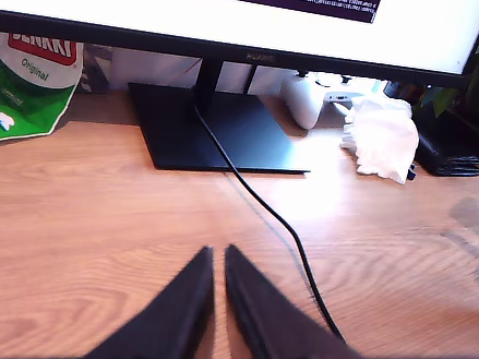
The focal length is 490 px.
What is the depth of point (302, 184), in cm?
54.4
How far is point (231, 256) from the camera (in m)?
0.125
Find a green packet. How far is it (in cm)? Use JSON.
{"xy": [25, 95], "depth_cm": 52.0}
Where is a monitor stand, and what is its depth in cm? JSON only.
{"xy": [258, 146], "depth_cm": 57.8}
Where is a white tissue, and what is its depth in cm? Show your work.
Position in the image: (380, 135)
Edge pixels: (343, 127), (416, 145)
Apparent size = sqrt((416 - 343)^2 + (145 - 127)^2) = 75 px
Physical size: about 9.2 cm
Distance = focal length * physical size / apparent size = 490 * 9.2 / 75 = 60.1 cm
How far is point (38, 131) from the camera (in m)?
0.489
